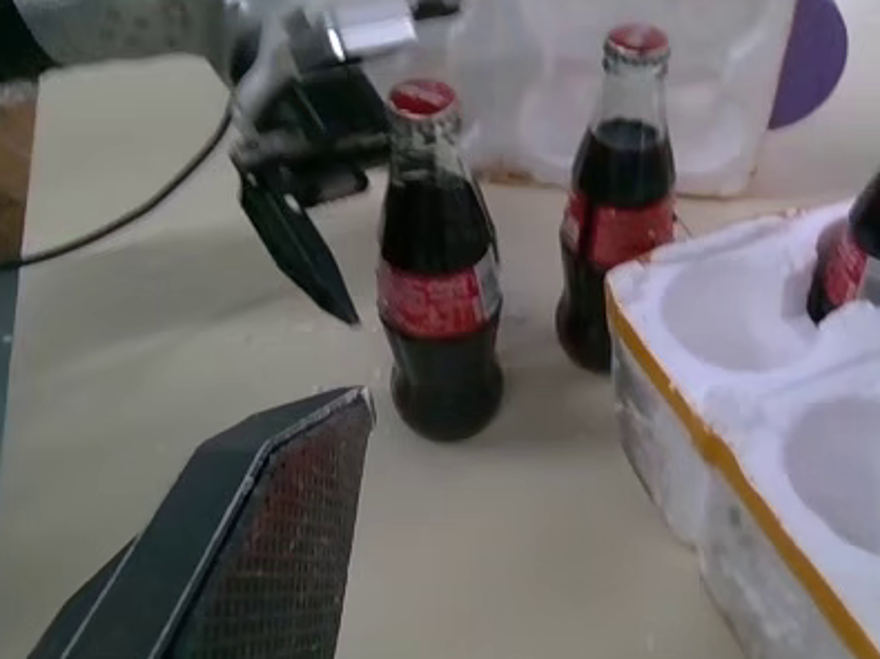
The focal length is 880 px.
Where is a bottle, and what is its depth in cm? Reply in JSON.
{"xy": [618, 217], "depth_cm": 40.6}
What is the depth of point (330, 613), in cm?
8.5
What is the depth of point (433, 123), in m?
0.33
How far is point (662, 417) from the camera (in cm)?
35.6
